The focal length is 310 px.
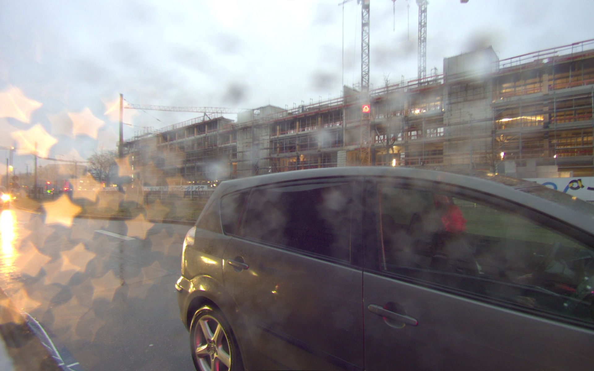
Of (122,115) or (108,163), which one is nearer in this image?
(122,115)

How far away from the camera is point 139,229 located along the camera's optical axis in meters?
10.8

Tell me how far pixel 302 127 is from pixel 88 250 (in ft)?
182

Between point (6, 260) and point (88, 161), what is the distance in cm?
2692

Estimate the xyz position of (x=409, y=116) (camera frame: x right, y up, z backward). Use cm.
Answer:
(386, 220, -1021)

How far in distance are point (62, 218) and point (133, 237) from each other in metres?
9.50

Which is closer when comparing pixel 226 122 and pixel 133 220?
pixel 133 220

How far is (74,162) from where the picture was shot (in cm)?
3731

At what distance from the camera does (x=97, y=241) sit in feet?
28.6

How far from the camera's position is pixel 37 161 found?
177ft

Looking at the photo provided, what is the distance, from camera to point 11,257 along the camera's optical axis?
6745 mm

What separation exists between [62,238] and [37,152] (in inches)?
2324

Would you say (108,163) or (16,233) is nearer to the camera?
(16,233)

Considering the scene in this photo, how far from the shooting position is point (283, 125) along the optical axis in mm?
64661

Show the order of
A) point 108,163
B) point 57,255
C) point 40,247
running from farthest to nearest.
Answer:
1. point 108,163
2. point 40,247
3. point 57,255

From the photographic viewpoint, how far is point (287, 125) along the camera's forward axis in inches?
2579

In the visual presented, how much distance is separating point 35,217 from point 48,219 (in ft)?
6.20

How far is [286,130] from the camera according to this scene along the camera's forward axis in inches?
2744

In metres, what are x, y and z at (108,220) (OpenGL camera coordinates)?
(-8.49, -1.63, -14.26)

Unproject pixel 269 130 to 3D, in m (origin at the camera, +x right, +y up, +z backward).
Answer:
(-5.02, 11.35, -65.99)

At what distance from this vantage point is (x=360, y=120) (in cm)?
4702

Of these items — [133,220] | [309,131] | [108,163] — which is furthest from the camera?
[309,131]

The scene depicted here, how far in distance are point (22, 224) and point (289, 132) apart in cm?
5137
